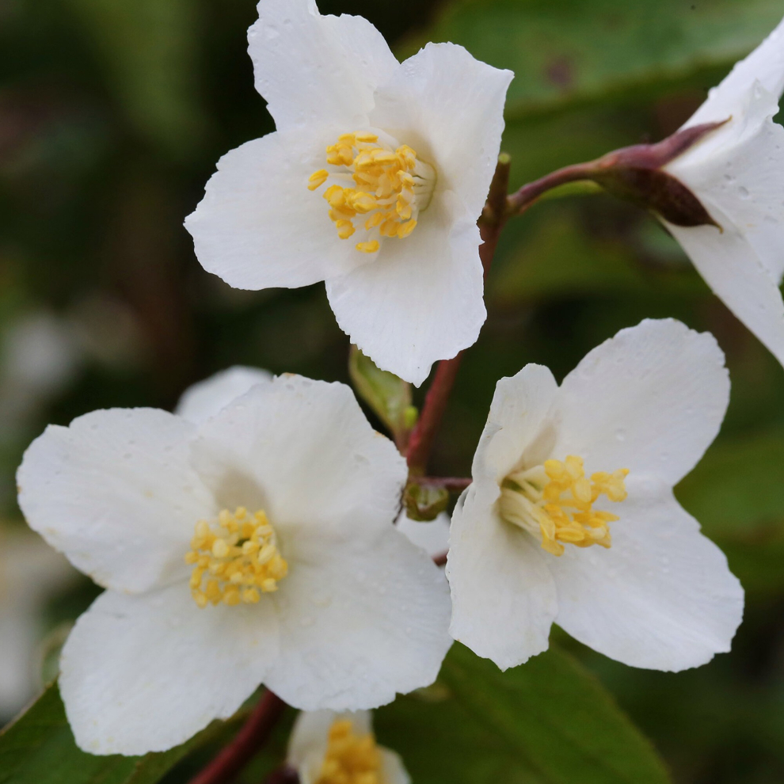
(1) How far does the flower center seen at <374, 188> lie from the point of view of this shot in m?
Solution: 0.12m
(2) Let me know the depth of the yellow stamen cluster seen at <561, 502>. In m, please.
Solution: 0.12m
(3) I want to know how far the white flower seen at <233, 563> is from the camera. In m, please.
Solution: 0.12m
(4) How far off is the white petal seen at <161, 667> from whoever took this picture in m?
Solution: 0.12m
(5) Give me the direct distance from the flower center seen at <374, 188> to the white petal seen at <161, 667>. In m, please.
Solution: 0.04m
(6) The surface at <42, 465> closer than 0.3m to the lens? Yes or no?
Solution: yes
